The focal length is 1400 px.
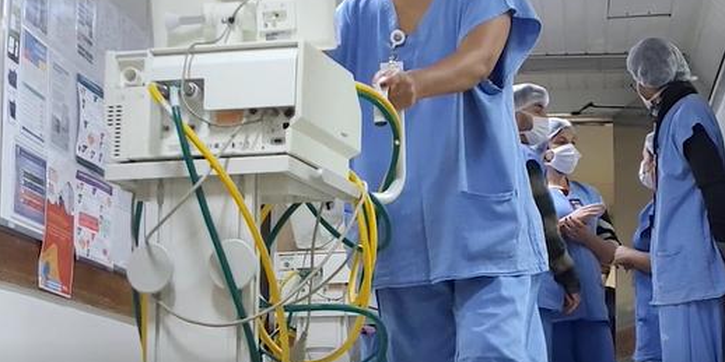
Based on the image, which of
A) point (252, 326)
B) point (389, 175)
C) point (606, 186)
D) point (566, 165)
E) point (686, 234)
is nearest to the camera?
point (252, 326)

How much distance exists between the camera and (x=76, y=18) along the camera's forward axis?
14.2ft

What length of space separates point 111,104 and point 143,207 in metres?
0.17

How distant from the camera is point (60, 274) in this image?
4069 millimetres

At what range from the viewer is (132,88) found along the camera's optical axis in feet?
6.47

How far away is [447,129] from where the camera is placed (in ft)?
8.60

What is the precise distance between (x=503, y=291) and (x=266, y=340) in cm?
59

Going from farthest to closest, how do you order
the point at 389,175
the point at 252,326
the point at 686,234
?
the point at 686,234 → the point at 389,175 → the point at 252,326

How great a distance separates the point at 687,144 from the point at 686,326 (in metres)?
0.52

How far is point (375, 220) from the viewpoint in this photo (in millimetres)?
2136

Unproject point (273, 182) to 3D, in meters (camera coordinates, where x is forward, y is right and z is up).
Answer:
(1.95, -0.12, 0.00)

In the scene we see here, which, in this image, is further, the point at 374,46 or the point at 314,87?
the point at 374,46

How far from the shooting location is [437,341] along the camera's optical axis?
2.64 meters

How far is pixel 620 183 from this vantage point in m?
8.14

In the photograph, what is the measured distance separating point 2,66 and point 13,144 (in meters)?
0.24

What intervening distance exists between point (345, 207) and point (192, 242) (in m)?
0.99

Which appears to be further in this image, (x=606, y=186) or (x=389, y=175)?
(x=606, y=186)

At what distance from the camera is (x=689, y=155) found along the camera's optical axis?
3.95 metres

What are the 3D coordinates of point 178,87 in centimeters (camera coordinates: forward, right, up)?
(196, -25, 13)

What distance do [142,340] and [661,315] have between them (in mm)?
2264

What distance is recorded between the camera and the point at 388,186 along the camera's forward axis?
227cm

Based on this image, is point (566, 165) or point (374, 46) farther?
point (566, 165)

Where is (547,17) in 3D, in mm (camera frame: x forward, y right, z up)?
(6504, 868, 768)
